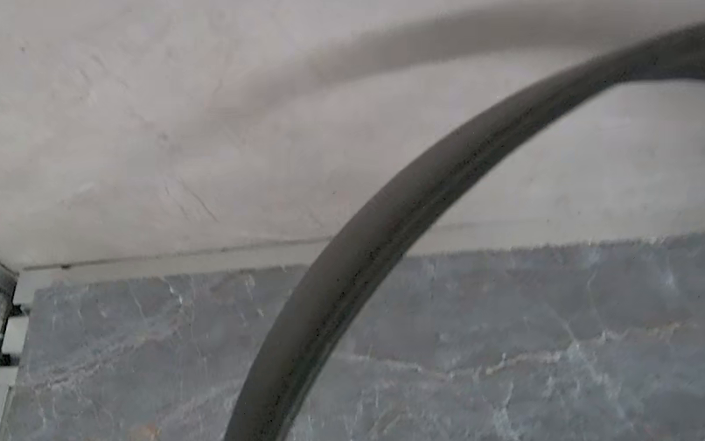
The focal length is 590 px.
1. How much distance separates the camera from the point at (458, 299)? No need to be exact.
10 inches
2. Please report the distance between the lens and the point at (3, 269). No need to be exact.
12 inches
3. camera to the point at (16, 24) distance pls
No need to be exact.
8 inches
